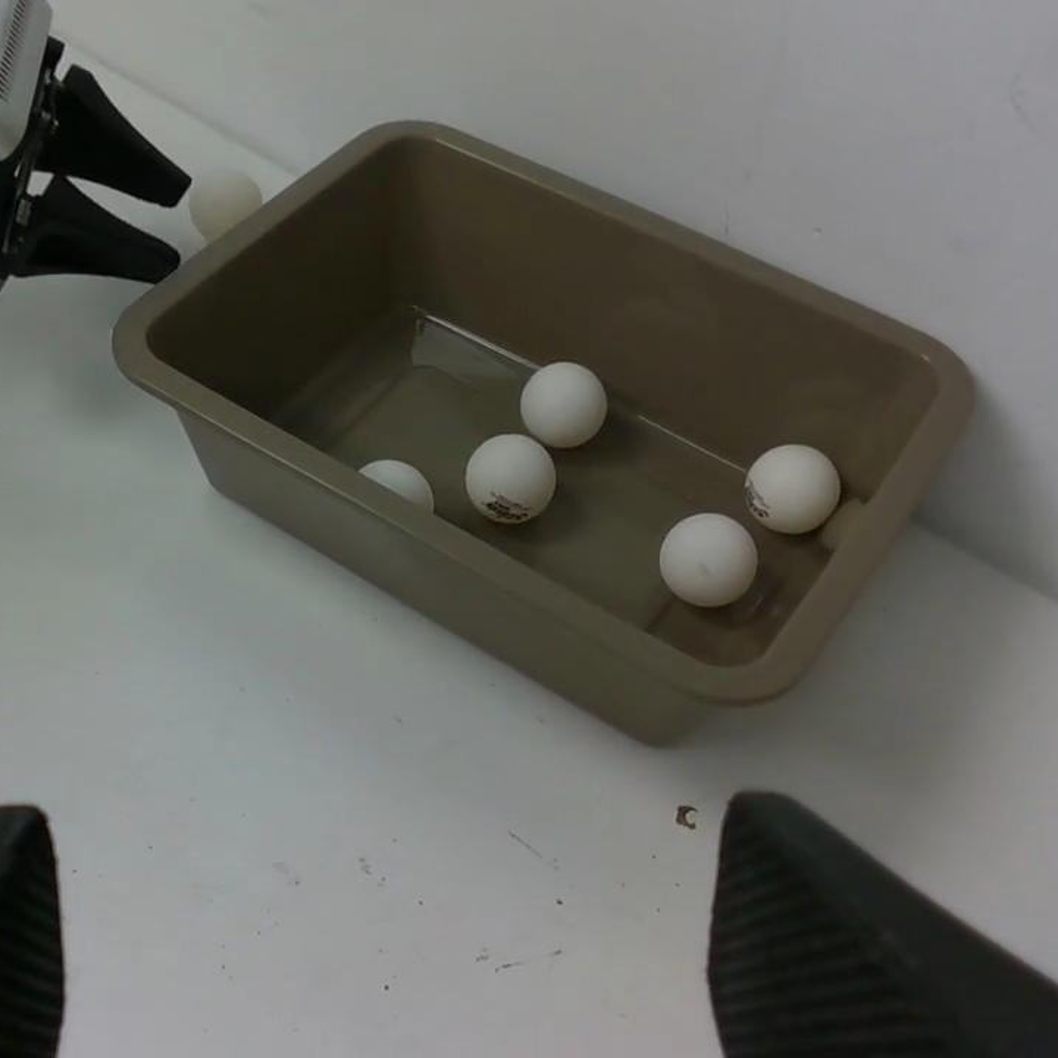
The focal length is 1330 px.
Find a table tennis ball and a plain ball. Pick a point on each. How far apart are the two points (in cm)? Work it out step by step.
Table tennis ball: pixel (707, 553), depth ≈ 55.2 cm
Plain ball: pixel (512, 465), depth ≈ 58.6 cm
Offset across the image ≈ 8.6 cm
Depth offset = 58.6 - 55.2 = 3.4 cm
Distance = sqrt(offset across the image^2 + depth offset^2) = sqrt(8.6^2 + 3.4^2) = 9.2 cm
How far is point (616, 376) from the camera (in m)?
0.658
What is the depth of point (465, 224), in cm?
66.3
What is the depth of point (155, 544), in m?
0.605
